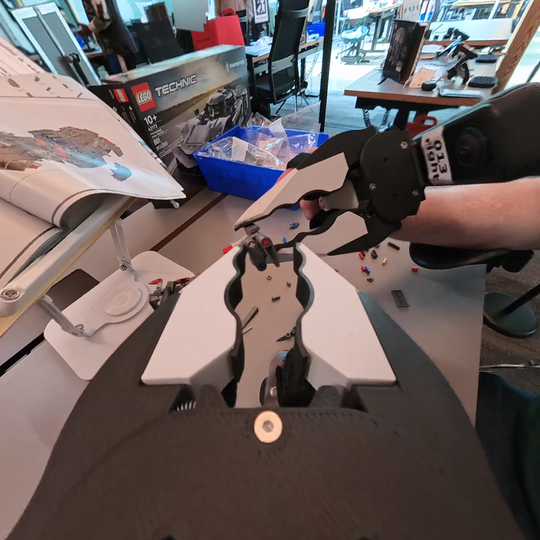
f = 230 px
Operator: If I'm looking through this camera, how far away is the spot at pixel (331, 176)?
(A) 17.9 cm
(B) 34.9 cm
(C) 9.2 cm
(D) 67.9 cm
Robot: (A) 17.9 cm
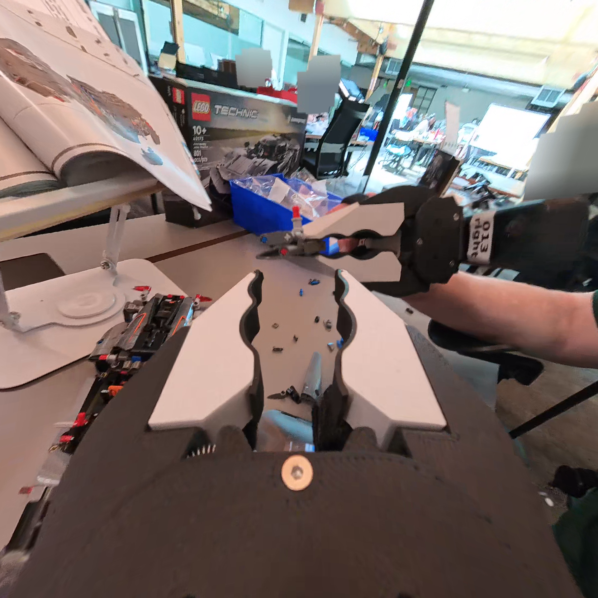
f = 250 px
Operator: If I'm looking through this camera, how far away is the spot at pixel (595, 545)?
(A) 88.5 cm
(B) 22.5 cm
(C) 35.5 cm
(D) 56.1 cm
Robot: (B) 22.5 cm
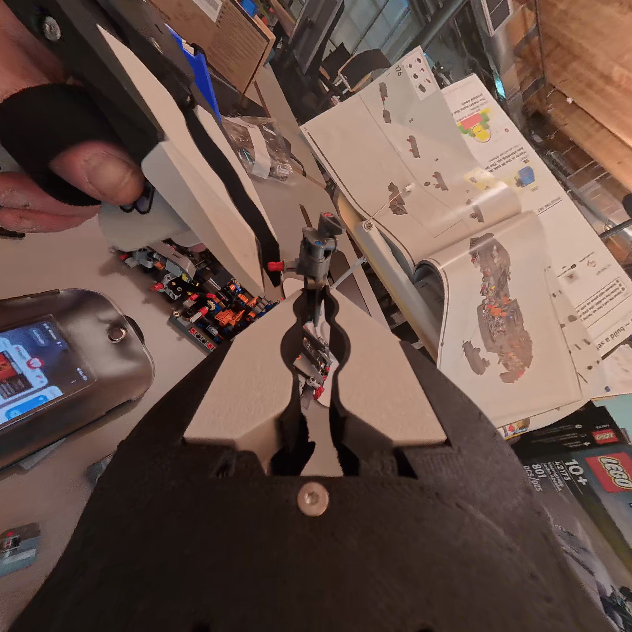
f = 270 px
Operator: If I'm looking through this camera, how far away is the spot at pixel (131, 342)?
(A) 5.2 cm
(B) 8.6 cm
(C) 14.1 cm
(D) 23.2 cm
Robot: (D) 23.2 cm
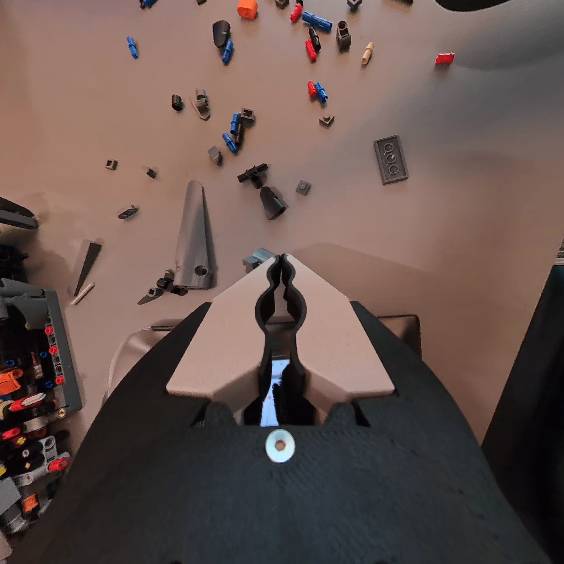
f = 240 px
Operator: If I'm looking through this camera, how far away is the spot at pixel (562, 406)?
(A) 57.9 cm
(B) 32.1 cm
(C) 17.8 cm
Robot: (C) 17.8 cm
